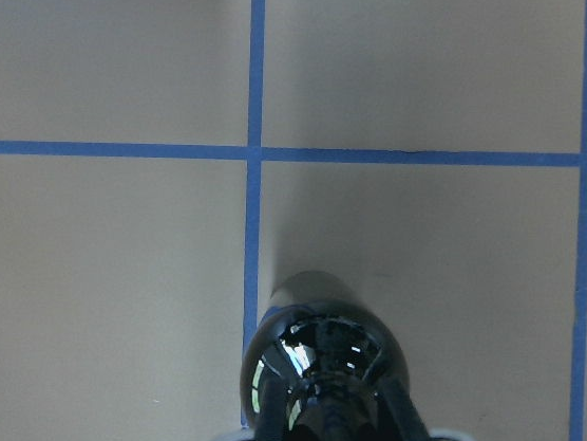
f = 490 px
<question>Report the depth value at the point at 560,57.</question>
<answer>13.9 inches</answer>
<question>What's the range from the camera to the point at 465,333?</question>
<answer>14.0 inches</answer>
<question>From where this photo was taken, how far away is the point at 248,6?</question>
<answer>14.0 inches</answer>
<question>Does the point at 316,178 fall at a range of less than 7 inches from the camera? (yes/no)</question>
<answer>no</answer>
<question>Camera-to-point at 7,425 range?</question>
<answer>14.1 inches</answer>
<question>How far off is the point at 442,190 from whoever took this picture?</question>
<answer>13.9 inches</answer>
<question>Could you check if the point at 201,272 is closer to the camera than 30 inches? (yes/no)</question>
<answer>yes</answer>
